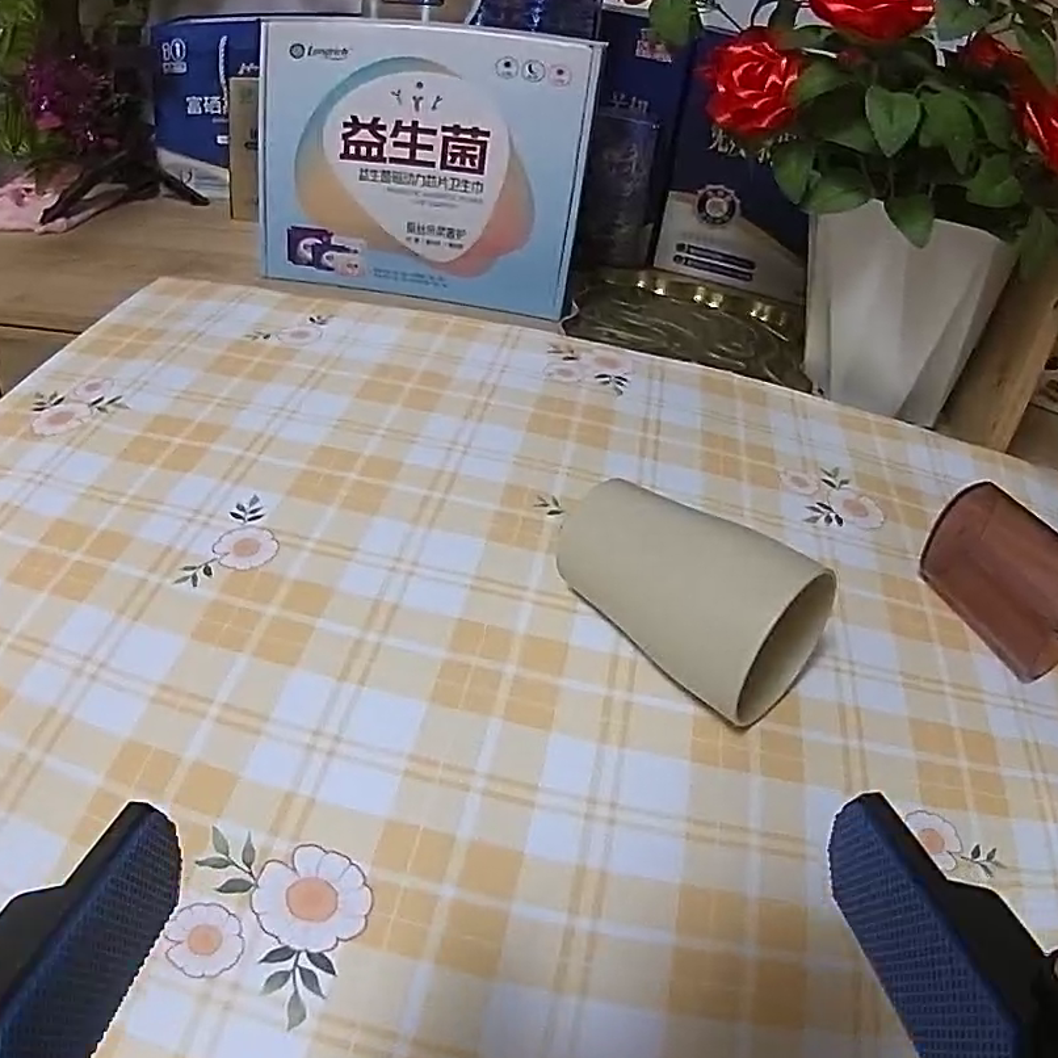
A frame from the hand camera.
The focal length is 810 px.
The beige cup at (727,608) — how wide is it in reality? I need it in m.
0.062 metres.
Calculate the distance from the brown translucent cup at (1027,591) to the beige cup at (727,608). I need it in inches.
7.2 inches.
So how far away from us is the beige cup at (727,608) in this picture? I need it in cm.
28.7 centimetres.
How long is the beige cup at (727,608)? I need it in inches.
4.8 inches.
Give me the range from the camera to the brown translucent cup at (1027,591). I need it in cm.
33.8 centimetres.
